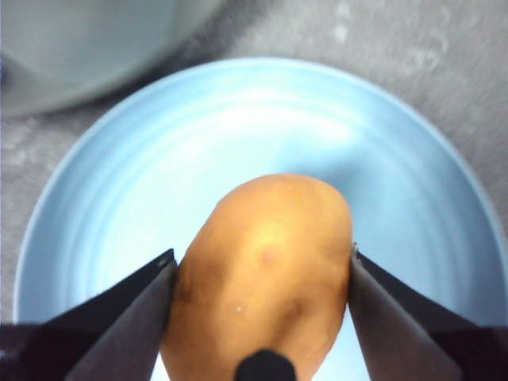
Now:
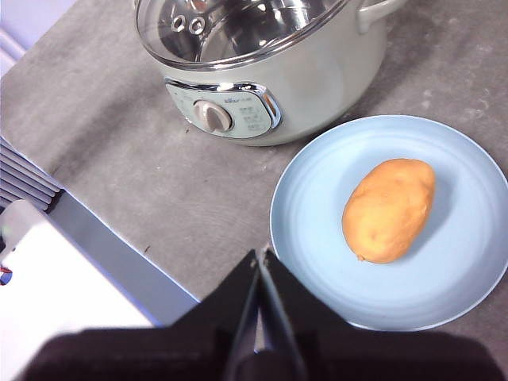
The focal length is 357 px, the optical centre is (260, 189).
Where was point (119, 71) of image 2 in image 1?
out of view
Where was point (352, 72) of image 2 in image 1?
out of view
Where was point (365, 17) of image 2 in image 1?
out of view
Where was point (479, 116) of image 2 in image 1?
[432, 65]
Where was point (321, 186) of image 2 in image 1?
[142, 209]
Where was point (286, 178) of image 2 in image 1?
[56, 200]
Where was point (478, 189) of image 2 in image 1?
[430, 221]
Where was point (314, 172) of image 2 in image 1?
[125, 179]
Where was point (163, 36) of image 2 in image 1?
out of view
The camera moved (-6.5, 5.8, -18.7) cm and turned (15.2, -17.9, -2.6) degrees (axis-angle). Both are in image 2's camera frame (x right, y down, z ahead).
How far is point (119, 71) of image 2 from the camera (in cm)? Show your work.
In image 1: out of view, so can't triangulate
Depth by eye ≈ 57.0 cm
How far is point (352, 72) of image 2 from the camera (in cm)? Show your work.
In image 1: out of view, so can't triangulate
Depth by eye ≈ 33.1 cm
